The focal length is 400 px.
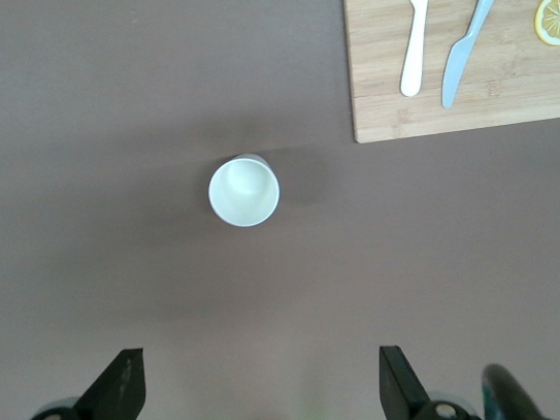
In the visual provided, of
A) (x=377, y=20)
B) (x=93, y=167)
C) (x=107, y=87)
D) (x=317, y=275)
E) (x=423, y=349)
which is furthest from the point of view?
(x=423, y=349)

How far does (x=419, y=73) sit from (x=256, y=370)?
0.472 meters

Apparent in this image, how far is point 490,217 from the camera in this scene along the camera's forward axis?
1.738 feet

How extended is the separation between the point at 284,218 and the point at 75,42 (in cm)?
32.1

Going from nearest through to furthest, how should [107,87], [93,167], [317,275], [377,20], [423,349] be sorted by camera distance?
[377,20] → [107,87] → [93,167] → [317,275] → [423,349]

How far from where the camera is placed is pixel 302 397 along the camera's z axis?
0.622m

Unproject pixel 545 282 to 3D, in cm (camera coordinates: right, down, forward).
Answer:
(38.2, 10.4, 56.3)

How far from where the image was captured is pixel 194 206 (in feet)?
1.712

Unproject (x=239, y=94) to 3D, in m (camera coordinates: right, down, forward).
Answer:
(-0.048, -0.138, 0.478)

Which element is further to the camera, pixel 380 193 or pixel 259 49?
pixel 380 193

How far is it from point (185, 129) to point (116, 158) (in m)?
0.095

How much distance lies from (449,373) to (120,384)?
0.608 metres

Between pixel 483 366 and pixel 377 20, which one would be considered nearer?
pixel 377 20

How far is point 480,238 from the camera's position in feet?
1.770

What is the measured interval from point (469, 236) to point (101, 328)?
1.756 ft

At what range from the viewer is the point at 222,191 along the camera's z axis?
47.5 centimetres

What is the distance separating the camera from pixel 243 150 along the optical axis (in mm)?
499

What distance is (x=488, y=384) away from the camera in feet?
0.386

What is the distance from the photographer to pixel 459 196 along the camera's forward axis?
1.707ft

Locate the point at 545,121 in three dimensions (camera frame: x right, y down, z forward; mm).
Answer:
(333, -111, 490)

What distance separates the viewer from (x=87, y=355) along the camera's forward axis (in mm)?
592

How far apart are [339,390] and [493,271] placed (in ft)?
0.958

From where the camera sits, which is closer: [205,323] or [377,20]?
[377,20]
